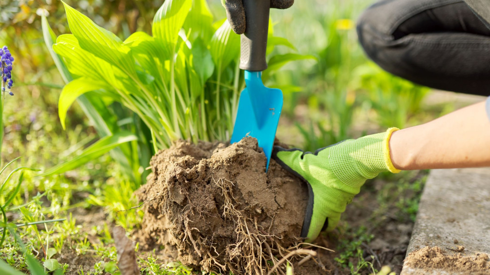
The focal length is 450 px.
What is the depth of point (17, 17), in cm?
87.3
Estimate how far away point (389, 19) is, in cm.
90.2
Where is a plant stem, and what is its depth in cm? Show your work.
Position in the image: (173, 98)
Edges: (172, 56), (177, 135)
Size in the image = sqrt((177 - 172)^2 + (135 - 56)^2) = 79 px
Physical size: about 12.8 cm
Distance = focal length * physical size / size in the image = 450 * 12.8 / 79 = 72.9 cm
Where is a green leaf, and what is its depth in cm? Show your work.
Position in the image: (92, 152)
Edges: (39, 175), (131, 134)
Size in the image = sqrt((131 - 39)^2 + (175 - 134)^2) = 101 px
Physical size: about 16.7 cm
Distance = focal length * physical size / size in the image = 450 * 16.7 / 101 = 74.4 cm
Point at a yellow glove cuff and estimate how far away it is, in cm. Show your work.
Position in the image: (388, 150)
Edges: (388, 128), (391, 172)
Size in the image = sqrt((391 - 388)^2 + (172 - 128)^2) = 44 px
Physical size: about 5.8 cm
Distance = focal length * physical size / size in the image = 450 * 5.8 / 44 = 59.3 cm
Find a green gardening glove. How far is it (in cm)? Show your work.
Position in the image: (336, 176)
Edges: (302, 230), (398, 129)
Size in the image = sqrt((398 - 302)^2 + (230 - 129)^2) = 139 px
Physical size: about 20.7 cm
Distance = focal length * physical size / size in the image = 450 * 20.7 / 139 = 67.0 cm
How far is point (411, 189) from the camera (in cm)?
93.4
